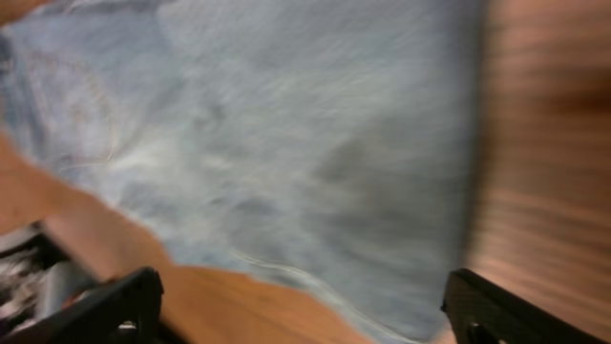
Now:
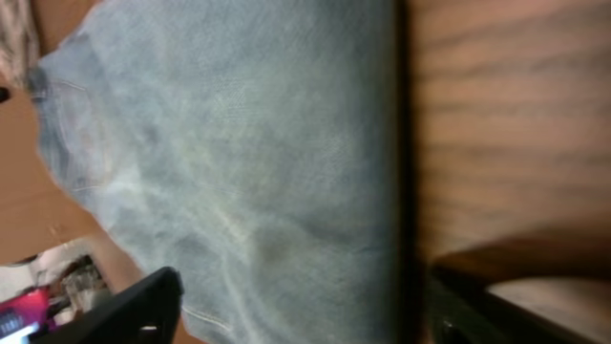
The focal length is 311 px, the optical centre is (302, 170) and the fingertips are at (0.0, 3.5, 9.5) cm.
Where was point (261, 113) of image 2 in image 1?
[373, 101]
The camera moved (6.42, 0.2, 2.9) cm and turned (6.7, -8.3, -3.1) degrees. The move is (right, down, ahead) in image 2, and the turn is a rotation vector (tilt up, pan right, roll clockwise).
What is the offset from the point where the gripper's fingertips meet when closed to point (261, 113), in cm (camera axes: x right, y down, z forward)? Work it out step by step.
In image 1: (373, 101)
Lens distortion: small
Without the rotation = (373, 101) rotated by (-6.7, 8.3, 3.1) degrees = (423, 141)
Disparity in x = 423 - 261 = 162 px
Pixels from centre = 423 - 302 = 121 px
Depth = (focal length × move right - pixels from centre × move ahead) / disparity = (311 × 6.42 - 121 × 2.9) / 162 = (1996.62 - 350.9) / 162 = 1645.72 / 162 = 10.2 cm
Right of the camera = (x - centre x) × depth / focal length = (261 - 302) × 10.2 / 311 = -1.3 cm
Down from the camera = (y - centre y) × depth / focal length = (113 - 170) × 10.2 / 311 = -1.9 cm
From the fingertips = (right, down, depth) - fingertips = (-1.3, -1.9, 10.2) - (0.0, 3.5, 9.5) = (-1.3, -5.4, 0.7) cm
Between the fingers? no
